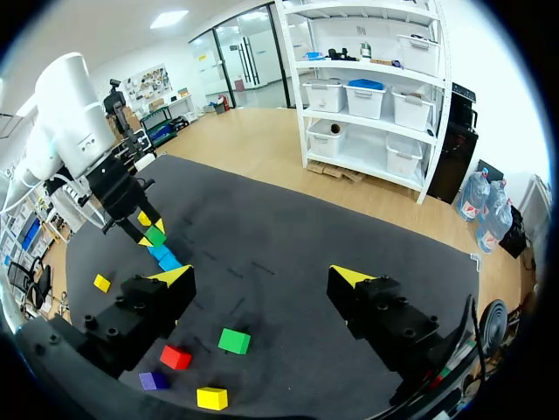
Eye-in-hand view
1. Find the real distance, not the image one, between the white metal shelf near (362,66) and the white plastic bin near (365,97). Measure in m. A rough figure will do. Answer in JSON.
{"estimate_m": 0.22}
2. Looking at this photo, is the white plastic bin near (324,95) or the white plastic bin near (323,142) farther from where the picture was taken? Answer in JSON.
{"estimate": "white plastic bin near (323,142)"}
